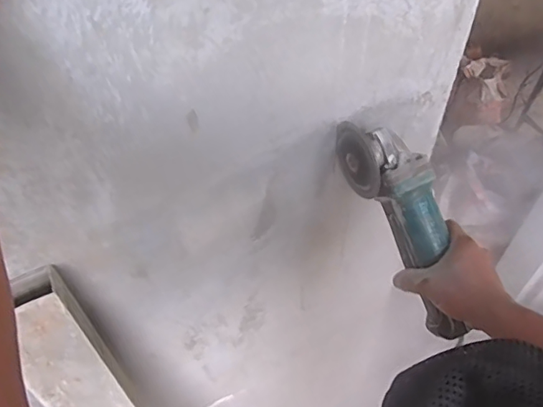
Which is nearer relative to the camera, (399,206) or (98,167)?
(98,167)

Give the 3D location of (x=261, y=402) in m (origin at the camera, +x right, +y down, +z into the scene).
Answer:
(-0.019, 0.477, 1.203)

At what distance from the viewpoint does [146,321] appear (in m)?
0.720

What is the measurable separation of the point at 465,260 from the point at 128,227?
0.383m

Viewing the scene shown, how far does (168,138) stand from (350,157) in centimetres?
22.3

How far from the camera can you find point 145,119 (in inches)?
17.90

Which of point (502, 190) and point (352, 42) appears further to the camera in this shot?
point (502, 190)

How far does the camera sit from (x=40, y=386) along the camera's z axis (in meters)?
0.581

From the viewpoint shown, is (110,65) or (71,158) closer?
(110,65)

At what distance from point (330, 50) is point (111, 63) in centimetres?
22.0

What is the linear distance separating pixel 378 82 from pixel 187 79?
0.243 meters

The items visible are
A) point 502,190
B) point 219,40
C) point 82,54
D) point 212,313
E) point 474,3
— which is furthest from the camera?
point 502,190

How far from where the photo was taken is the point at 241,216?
2.089ft

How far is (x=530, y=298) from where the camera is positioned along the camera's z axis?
2124 millimetres

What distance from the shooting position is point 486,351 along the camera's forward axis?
0.833 feet

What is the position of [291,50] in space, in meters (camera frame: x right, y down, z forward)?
(0.021, -0.154, 0.467)

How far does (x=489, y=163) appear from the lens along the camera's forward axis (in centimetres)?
220.1

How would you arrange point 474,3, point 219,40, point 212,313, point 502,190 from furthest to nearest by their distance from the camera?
point 502,190 → point 212,313 → point 474,3 → point 219,40

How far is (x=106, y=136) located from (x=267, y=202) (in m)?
0.247

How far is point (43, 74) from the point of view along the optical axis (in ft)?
1.246

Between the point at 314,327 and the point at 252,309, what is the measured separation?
0.782 ft

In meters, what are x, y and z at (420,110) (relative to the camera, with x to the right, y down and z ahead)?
(0.210, -0.132, 0.646)

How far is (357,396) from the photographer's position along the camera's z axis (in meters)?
1.383
